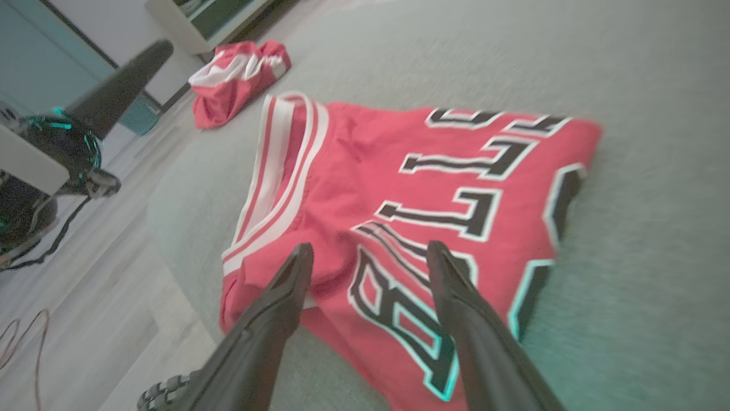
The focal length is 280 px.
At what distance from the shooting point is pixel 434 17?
0.980 ft

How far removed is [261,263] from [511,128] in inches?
5.78

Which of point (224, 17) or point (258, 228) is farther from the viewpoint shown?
point (224, 17)

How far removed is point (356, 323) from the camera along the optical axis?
0.417 feet

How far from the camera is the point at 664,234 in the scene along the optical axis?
4.52 inches

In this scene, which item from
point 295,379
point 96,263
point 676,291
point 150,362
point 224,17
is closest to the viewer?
point 676,291

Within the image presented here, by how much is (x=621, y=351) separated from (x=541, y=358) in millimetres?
29

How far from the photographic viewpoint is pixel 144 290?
92.0 centimetres

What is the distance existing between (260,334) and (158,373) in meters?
0.874

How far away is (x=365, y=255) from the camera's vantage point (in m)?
0.134

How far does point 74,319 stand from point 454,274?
1.523 metres

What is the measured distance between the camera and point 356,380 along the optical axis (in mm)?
154

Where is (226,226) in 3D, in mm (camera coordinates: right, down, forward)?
(-140, -2, 280)

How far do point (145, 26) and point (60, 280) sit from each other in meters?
1.582

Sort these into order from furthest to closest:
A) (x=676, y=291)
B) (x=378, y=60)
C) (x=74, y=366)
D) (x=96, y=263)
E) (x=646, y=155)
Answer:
(x=96, y=263) → (x=74, y=366) → (x=378, y=60) → (x=646, y=155) → (x=676, y=291)

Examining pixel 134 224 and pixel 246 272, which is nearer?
pixel 246 272

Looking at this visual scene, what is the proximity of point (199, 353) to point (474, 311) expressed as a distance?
0.787 meters

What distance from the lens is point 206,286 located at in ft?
0.870

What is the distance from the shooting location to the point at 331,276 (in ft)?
0.457

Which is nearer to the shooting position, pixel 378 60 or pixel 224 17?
pixel 378 60

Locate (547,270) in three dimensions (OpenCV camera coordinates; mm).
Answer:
(76, 18, 117)

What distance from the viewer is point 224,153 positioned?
354 mm

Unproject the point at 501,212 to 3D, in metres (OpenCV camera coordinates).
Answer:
(0.060, -0.007, 0.125)
